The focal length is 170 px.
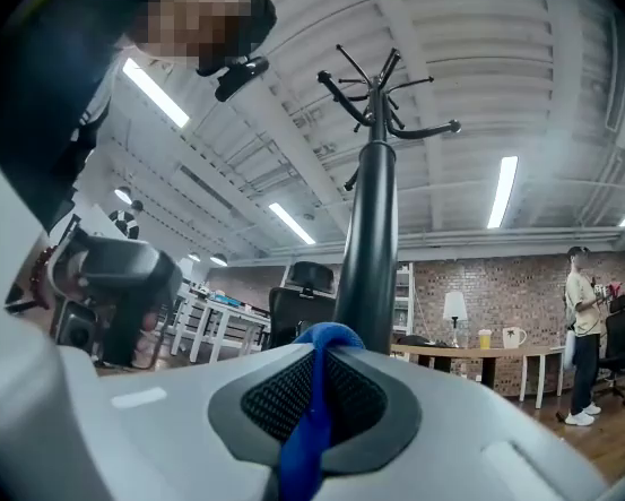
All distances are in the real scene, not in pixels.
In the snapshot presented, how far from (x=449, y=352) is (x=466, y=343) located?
260.1 centimetres

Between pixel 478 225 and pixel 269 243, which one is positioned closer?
pixel 478 225

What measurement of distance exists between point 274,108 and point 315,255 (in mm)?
3215

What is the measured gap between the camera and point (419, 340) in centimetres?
98.1

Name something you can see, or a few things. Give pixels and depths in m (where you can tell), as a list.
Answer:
- lamp (456,310): 0.827 m
- desk (487,355)
- person (581,336)

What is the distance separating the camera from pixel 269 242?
4.796 metres

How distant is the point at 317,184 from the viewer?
94.07 inches

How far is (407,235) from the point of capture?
9.023 ft

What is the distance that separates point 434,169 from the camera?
1702 millimetres

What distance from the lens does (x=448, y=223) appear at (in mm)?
2670

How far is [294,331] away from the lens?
3.660ft

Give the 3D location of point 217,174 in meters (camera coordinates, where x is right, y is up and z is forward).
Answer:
(-1.811, 1.456, 2.951)

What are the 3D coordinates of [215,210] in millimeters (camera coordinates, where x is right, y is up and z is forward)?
(-2210, 915, 3624)

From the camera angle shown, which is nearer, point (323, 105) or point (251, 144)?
point (323, 105)

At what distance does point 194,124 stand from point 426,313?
189.56 inches

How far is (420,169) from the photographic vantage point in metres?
2.021

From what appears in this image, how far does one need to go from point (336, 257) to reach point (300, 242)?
0.985 metres

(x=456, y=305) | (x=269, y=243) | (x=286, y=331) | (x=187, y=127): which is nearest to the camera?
(x=456, y=305)
